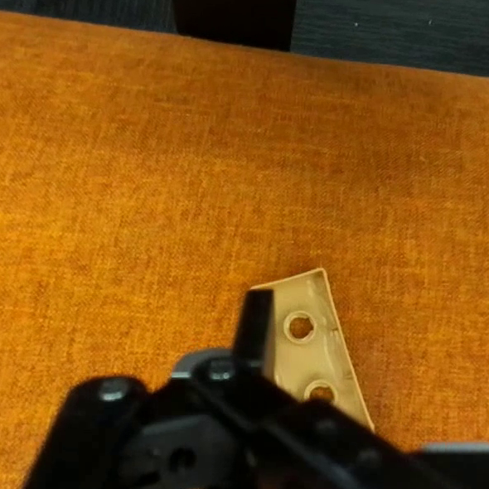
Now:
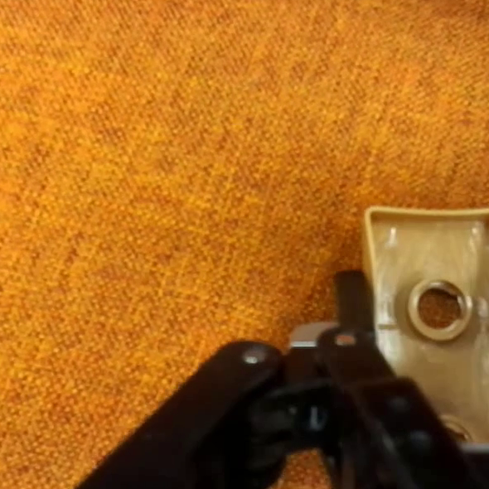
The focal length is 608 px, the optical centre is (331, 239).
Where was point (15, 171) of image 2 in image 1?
[28, 299]
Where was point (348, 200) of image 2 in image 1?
[223, 283]
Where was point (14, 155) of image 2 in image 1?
[26, 290]
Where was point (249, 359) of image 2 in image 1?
on the gripper
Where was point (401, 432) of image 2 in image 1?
on the gripper
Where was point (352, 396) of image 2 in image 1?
on the gripper
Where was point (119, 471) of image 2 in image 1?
on the gripper
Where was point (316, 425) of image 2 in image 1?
on the gripper
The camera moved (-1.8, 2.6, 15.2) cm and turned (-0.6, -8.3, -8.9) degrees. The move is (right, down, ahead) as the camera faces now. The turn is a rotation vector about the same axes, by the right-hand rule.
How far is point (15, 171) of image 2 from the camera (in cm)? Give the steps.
Same point in image 1: (28, 299)
Lens distortion: small
Corrected for the turn = (28, 299) rotated by (0.6, 8.3, 8.9) degrees = (126, 251)
Shift in x = 126 - 15 = 111 px
Pixels from centre = 126 - 331 = -205 px
Depth = (focal length * move right - pixels from centre * move ahead) / shift = (608 * (-1.8) - (-205) * 15.2) / 111 = (-1094.4 - (-3116)) / 111 = 2021.6 / 111 = 18.2 cm
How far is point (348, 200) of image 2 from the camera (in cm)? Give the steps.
Same point in image 1: (223, 283)
Lens distortion: small
Corrected for the turn = (223, 283) rotated by (0.6, 8.3, 8.9) degrees = (307, 266)
Shift in y = 266 - 200 = 66 px
Pixels from centre = 266 - 239 = 27 px
Depth = (focal length * move down - pixels from centre * move ahead) / shift = (608 * 2.6 - 27 * 15.2) / 66 = (1580.8 - 410.4) / 66 = 1170.4 / 66 = 17.7 cm
